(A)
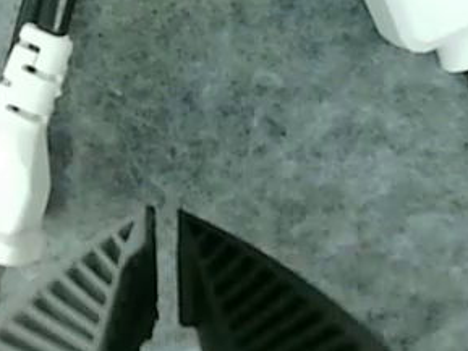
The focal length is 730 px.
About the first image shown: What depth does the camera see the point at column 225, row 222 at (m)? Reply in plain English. Looking through the camera, the point at column 225, row 222 is about 0.121 m away.
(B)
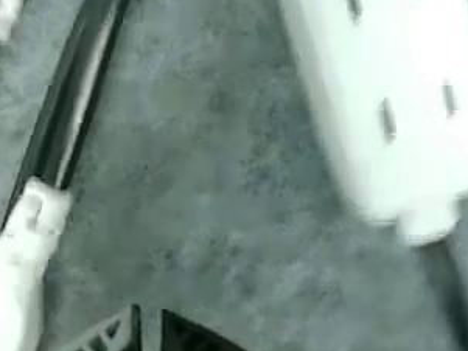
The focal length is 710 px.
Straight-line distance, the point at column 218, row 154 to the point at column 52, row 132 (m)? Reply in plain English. The distance of the point at column 218, row 154 from the point at column 52, row 132 is about 0.029 m.
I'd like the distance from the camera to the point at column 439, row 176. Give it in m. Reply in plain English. The distance between the lens and the point at column 439, row 176 is 0.116 m.
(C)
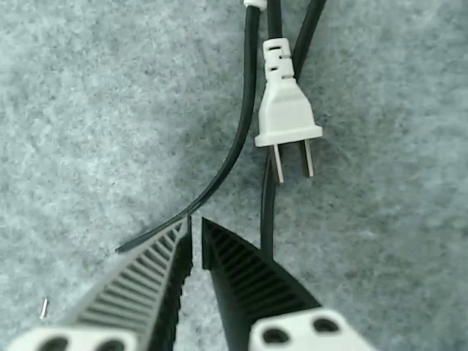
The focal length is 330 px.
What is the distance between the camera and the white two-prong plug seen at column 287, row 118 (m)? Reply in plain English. Along the camera's viewing axis, the white two-prong plug seen at column 287, row 118 is 0.105 m out.
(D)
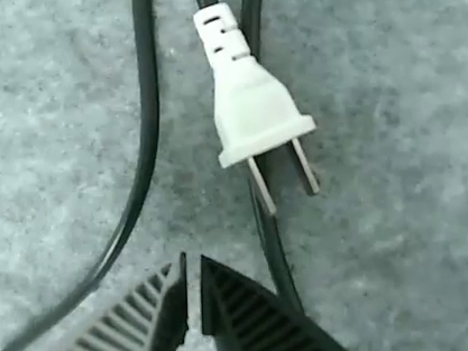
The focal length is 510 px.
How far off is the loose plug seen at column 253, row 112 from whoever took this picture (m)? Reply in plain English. Along the camera's viewing axis, the loose plug seen at column 253, row 112 is 0.106 m out.
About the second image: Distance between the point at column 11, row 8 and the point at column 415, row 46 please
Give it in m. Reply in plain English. Taking depth into account, the point at column 11, row 8 and the point at column 415, row 46 are 0.066 m apart.
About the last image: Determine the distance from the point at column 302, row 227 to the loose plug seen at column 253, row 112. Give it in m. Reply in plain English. The distance from the point at column 302, row 227 to the loose plug seen at column 253, row 112 is 0.031 m.
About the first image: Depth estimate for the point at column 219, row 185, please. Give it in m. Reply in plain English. Along the camera's viewing axis, the point at column 219, row 185 is 0.120 m out.
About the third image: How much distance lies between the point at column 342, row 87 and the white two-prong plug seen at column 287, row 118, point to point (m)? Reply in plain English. Between the point at column 342, row 87 and the white two-prong plug seen at column 287, row 118, the distance is 0.025 m.
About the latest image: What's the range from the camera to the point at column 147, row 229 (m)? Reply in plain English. Seen from the camera, the point at column 147, row 229 lies at a depth of 0.123 m.
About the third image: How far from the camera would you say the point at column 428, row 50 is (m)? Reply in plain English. The distance from the camera to the point at column 428, row 50 comes out to 0.110 m.
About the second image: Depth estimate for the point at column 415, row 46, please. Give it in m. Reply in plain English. From the look of it, the point at column 415, row 46 is 0.115 m from the camera.
